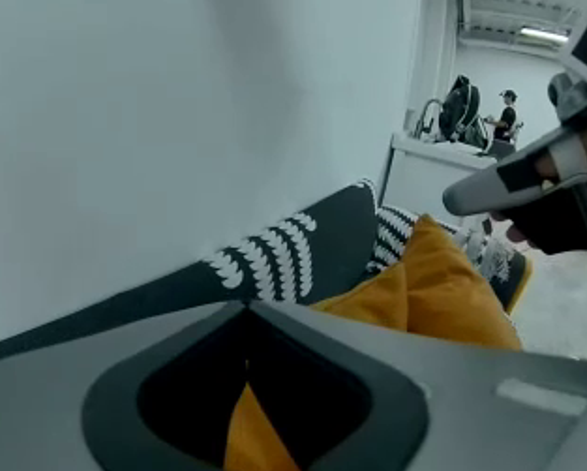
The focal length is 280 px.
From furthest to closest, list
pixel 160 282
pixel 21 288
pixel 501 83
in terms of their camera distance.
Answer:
pixel 501 83 → pixel 160 282 → pixel 21 288

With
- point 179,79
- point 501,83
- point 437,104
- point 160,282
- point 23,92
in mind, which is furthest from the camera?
point 501,83

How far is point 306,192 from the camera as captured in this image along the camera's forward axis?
0.68m

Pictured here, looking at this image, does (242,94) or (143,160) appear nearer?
(143,160)

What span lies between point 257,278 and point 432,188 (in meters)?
1.07

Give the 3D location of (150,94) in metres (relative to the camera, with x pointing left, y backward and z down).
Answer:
(0.161, -0.267, -0.155)

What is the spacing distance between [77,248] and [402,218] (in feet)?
3.08

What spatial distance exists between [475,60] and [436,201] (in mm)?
4829

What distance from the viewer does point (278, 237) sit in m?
0.55

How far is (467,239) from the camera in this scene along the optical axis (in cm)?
88.0

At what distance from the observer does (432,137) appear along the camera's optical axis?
4.950 ft

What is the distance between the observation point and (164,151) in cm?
31.4

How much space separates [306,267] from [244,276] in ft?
0.58

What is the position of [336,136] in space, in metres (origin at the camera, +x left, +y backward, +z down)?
(-0.119, -0.720, -0.259)

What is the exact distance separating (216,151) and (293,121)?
20.8 cm

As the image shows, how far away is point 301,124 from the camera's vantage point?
554 mm

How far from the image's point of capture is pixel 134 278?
0.35m

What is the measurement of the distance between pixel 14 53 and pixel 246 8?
311 millimetres

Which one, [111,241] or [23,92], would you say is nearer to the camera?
[23,92]

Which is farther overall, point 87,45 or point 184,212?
point 184,212

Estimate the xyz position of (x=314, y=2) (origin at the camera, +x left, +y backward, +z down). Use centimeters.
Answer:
(-5.4, -43.9, -44.8)

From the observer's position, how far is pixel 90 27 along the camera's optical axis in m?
0.18

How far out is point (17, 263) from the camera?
213mm
